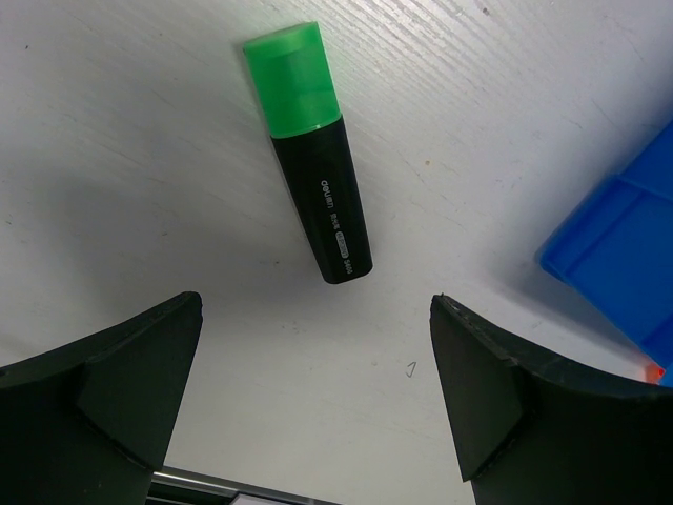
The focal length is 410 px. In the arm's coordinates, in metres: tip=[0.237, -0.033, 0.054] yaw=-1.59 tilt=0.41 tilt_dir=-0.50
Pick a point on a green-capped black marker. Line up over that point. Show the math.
Green-capped black marker: at (286, 58)
Spot straight below the gripper: (298, 243)
Gap right in the picture ≈ -0.002 m
Gap up in the picture ≈ 0.078 m
Picture right, in the arm's axes = (cos(yaw), sin(yaw)) = (cos(-1.59), sin(-1.59)) = (-0.019, -1.000)
Picture up, in the arm's axes = (-sin(yaw), cos(yaw)) = (1.000, -0.019)
Move = gap right · picture right + gap up · picture up = -0.002 · (-0.019, -1.000) + 0.078 · (1.000, -0.019) = (0.078, 0.001) m
New position = tip + move = (0.237, -0.033) + (0.078, 0.001) = (0.315, -0.032) m
Distance to move = √(0.078² + 0.001²) = 0.078 m
Already lined up (within 0.02 m)? 0.078 ≥ 0.02, so no
